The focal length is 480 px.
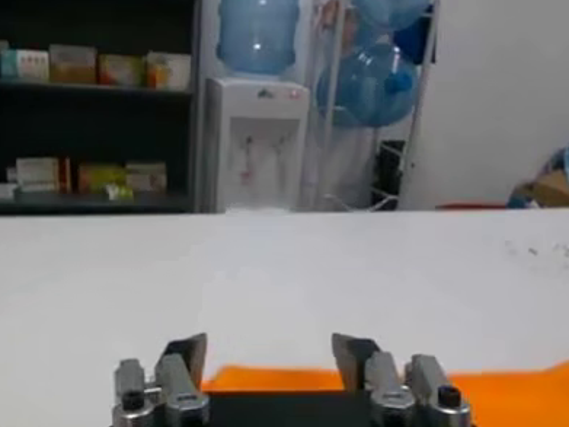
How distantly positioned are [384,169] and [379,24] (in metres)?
0.62

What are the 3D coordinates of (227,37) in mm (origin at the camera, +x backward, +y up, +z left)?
(-1544, 563, 185)

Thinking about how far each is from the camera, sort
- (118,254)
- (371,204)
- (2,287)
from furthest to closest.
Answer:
1. (371,204)
2. (118,254)
3. (2,287)

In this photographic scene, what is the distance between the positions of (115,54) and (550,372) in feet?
5.60

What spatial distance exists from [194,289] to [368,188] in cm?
183.0

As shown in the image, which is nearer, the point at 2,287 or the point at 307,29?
the point at 2,287

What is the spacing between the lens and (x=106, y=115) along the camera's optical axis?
173.0 centimetres

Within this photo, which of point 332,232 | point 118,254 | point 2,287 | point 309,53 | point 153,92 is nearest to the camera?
point 2,287

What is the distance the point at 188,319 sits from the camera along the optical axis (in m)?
0.39

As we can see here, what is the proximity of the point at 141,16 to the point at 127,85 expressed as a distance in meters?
0.26

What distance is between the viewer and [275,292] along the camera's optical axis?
44.4 cm

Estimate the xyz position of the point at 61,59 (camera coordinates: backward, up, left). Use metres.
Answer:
(-1.554, 0.512, 0.742)

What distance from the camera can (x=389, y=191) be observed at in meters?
1.99

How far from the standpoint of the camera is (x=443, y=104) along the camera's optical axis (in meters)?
2.15

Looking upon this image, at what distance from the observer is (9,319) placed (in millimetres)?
357

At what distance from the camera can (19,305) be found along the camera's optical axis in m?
0.38

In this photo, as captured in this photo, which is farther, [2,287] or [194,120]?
[194,120]

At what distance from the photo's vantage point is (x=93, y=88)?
145.3cm

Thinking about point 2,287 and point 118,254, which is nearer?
point 2,287

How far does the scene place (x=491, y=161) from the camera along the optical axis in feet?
7.68

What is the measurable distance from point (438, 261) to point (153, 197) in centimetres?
129.6

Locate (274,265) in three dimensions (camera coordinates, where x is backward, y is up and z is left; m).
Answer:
(-0.496, -0.055, 0.011)

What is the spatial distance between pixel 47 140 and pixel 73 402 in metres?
1.64
